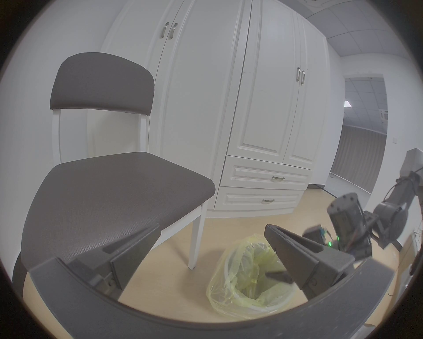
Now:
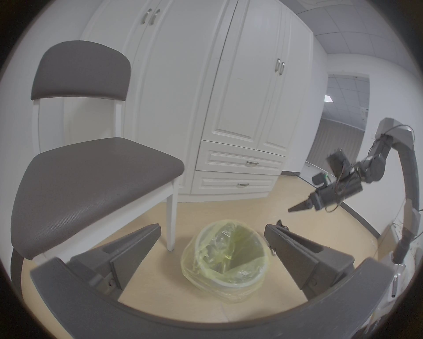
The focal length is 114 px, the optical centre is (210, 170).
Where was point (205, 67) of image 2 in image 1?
[228, 80]
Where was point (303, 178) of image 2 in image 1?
[327, 190]
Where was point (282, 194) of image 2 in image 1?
[307, 209]
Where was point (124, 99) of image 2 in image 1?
[149, 114]
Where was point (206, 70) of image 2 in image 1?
[230, 84]
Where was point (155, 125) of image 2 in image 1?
[180, 140]
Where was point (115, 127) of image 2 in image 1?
[140, 141]
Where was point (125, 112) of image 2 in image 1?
[149, 127]
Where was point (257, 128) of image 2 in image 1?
[283, 141]
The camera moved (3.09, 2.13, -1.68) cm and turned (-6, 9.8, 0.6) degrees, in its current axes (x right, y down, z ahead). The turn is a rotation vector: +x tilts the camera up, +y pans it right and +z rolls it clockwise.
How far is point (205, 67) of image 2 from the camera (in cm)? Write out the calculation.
Same point in image 1: (228, 80)
Lens distortion: too large to triangulate
Estimated depth ≈ 43.5 cm
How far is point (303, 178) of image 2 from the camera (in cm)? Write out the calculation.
Same point in image 1: (327, 190)
Lens distortion: too large to triangulate
Estimated depth ≈ 210.8 cm
